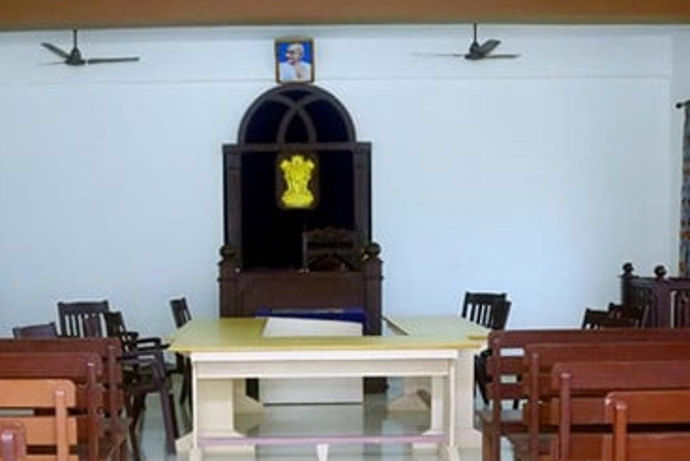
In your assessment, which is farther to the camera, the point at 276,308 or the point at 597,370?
the point at 276,308

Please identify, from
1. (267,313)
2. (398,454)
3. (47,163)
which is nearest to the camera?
(398,454)

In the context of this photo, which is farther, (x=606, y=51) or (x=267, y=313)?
(x=606, y=51)

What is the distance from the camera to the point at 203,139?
28.2ft

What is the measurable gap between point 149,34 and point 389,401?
13.0 ft

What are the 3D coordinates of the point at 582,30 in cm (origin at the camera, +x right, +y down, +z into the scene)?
(215, -181, 835)

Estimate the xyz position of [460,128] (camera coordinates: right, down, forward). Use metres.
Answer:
(1.11, -0.97, 8.73)

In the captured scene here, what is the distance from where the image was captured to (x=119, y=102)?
8573mm

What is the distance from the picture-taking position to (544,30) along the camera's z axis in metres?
8.38

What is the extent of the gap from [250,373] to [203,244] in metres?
4.13

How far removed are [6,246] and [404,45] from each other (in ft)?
14.1

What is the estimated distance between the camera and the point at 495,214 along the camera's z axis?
876 cm

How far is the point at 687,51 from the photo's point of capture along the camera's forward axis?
27.4 feet

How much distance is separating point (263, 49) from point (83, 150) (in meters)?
1.98

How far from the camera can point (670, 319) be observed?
6.67m

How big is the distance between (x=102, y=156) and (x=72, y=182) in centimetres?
39

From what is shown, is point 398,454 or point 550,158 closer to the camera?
point 398,454

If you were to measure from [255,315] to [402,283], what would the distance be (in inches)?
77.8

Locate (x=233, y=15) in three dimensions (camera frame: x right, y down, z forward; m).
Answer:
(-0.78, -1.48, 6.26)

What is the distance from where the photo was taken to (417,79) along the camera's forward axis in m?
8.68

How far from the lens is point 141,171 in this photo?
28.2ft

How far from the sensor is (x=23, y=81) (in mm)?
8532

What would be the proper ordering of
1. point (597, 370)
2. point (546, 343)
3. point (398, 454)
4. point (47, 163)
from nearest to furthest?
point (597, 370) → point (546, 343) → point (398, 454) → point (47, 163)
